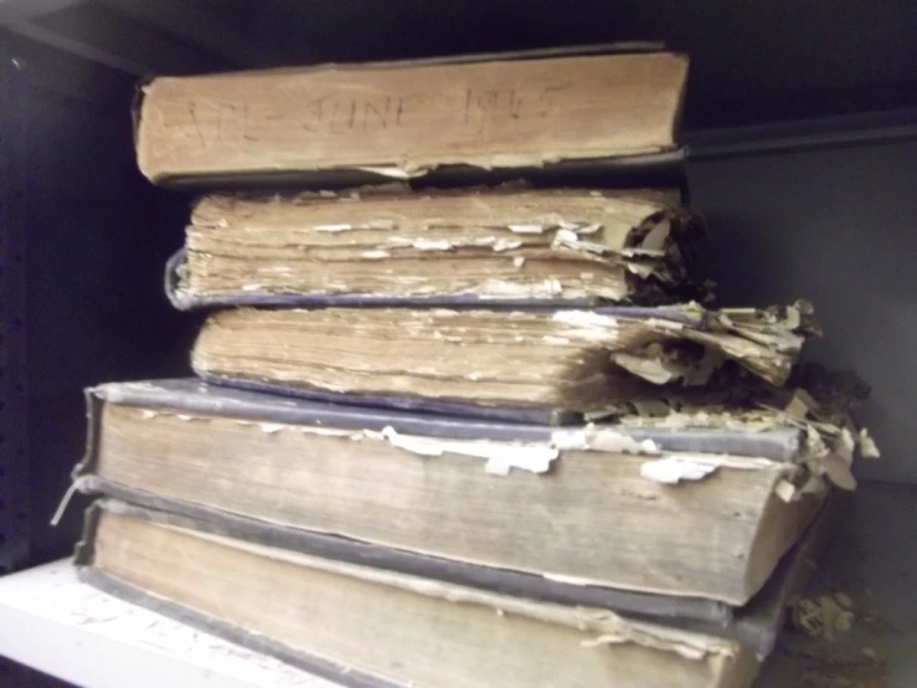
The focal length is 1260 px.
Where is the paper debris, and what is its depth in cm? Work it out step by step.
Pixel: (479, 451)
Opposite edges: (365, 434), (554, 458)
Span in pixels = √((554 − 365)² + (458 − 434)²) = 191 px
True span ≈ 13.0 cm
Distance from the camera = focal length × true span ÷ span in pixels = 1260 × 13.0 ÷ 191 = 85.8 cm
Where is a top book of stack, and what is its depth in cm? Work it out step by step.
Pixel: (415, 118)
Opposite edges: (139, 133), (679, 103)
Span in pixels = √((679 − 139)² + (133 − 103)²) = 541 px
True span ≈ 42.3 cm
Distance from the camera = focal length × true span ÷ span in pixels = 1260 × 42.3 ÷ 541 = 98.5 cm
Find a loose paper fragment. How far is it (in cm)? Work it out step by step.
Pixel: (676, 470)
Opposite edges: (640, 471), (719, 466)
Span in pixels = √((719 − 640)² + (471 − 466)²) = 79 px
True span ≈ 5.0 cm
Distance from the camera = focal length × true span ÷ span in pixels = 1260 × 5.0 ÷ 79 = 79.7 cm
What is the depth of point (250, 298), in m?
1.06
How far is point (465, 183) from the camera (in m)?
1.01
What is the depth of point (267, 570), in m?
0.98
